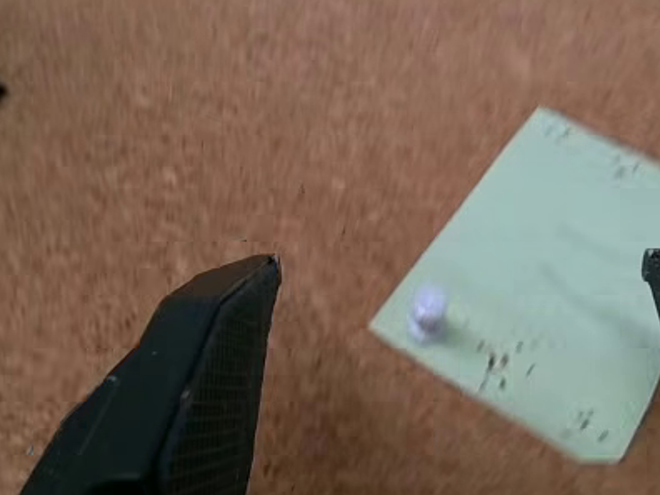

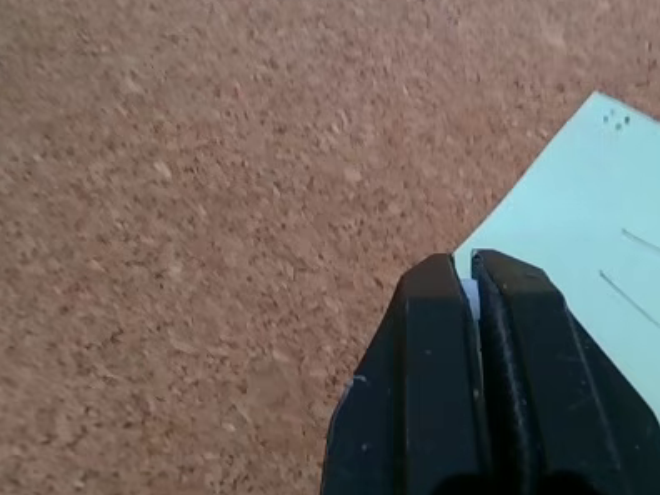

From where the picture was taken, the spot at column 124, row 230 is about 121 mm away.
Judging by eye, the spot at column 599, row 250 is 116 mm from the camera.
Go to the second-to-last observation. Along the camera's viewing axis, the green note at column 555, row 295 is 129 mm out.
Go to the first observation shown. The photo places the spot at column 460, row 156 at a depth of 150 mm.
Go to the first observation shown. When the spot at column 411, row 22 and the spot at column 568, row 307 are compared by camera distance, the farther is the spot at column 411, row 22.
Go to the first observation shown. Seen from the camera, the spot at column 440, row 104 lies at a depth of 160 mm.
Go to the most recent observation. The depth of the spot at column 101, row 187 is 126 mm.
